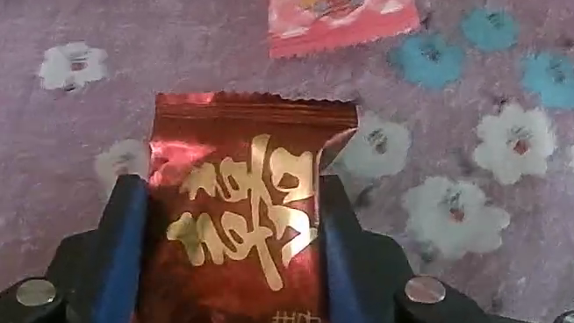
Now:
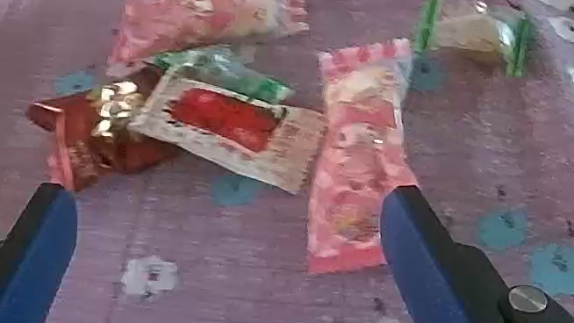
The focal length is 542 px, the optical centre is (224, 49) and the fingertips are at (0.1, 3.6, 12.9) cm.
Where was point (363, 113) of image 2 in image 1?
out of view
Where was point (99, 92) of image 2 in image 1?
out of view
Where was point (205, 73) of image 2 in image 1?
out of view
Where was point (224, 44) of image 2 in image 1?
out of view
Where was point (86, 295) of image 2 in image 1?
out of view
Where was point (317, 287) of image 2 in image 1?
[280, 76]
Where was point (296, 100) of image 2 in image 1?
out of view
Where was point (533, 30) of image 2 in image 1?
out of view
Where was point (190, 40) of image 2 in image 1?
out of view
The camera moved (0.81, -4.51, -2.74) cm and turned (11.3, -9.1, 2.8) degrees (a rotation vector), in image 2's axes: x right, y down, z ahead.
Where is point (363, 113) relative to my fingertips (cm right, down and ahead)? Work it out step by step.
In image 1: out of view, so can't triangulate
Depth ≈ 19.3 cm
Right of the camera ≈ 5.1 cm
Down from the camera ≈ 2.3 cm
Offset = (right, down, depth) - fingertips = (5.1, 2.3, 19.3) - (0.1, 3.6, 12.9) = (5.0, -1.3, 6.4) cm
Between the fingers? no
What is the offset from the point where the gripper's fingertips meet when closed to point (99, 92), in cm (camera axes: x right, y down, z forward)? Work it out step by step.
In image 1: out of view, so can't triangulate
Depth ≈ 22.3 cm
Right of the camera ≈ -5.3 cm
Down from the camera ≈ 1.8 cm
Offset = (right, down, depth) - fingertips = (-5.3, 1.8, 22.3) - (0.1, 3.6, 12.9) = (-5.4, -1.8, 9.4) cm
Between the fingers? no
